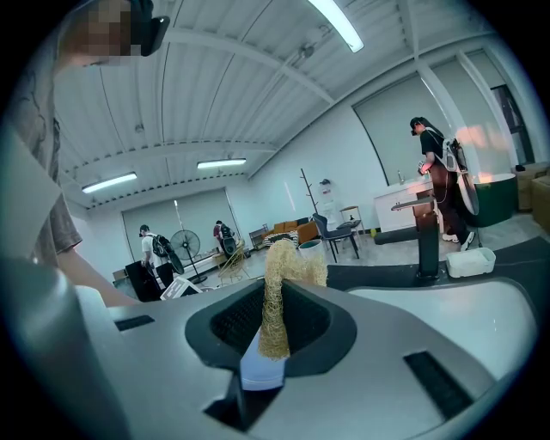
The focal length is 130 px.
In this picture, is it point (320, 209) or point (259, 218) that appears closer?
point (320, 209)

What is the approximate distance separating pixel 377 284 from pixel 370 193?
246.1 centimetres

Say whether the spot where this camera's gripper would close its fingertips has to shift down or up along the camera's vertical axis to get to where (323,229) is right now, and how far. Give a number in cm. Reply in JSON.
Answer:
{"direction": "down", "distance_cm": 14.4}

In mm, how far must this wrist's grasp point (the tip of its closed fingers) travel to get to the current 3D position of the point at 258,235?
4389

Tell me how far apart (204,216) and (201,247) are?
953mm

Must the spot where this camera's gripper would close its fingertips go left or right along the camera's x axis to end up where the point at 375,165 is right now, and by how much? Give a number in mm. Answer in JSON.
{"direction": "right", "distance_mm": 1852}

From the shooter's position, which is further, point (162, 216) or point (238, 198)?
point (238, 198)

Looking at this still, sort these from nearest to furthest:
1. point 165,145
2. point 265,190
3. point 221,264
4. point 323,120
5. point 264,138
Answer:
1. point 165,145
2. point 323,120
3. point 264,138
4. point 221,264
5. point 265,190

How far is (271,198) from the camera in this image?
4.162 meters

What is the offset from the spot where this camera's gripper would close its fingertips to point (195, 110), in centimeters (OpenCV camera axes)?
(-115.7, -161.7, 131.2)

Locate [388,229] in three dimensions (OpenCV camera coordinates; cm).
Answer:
(174.7, 19.7, 161.5)

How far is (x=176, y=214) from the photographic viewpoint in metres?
3.281

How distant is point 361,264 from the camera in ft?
4.789

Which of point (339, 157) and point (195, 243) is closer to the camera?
point (339, 157)

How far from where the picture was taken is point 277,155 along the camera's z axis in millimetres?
3559

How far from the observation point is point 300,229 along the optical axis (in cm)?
292.3

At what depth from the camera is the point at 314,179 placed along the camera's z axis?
291.1 centimetres

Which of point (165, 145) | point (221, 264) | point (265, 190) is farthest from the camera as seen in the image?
point (265, 190)

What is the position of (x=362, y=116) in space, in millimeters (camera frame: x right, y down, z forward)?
(1683, -1913, 1830)

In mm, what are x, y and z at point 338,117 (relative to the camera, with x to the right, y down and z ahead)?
(1306, -2028, 2117)

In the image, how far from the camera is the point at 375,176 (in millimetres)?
1972

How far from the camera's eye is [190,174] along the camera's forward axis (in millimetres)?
3184

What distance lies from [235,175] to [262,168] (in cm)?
104.0

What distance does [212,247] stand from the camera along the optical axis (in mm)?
3752

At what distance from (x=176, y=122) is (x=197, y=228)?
2.905 meters

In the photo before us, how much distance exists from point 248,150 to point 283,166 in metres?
1.080

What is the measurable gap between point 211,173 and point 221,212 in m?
1.281
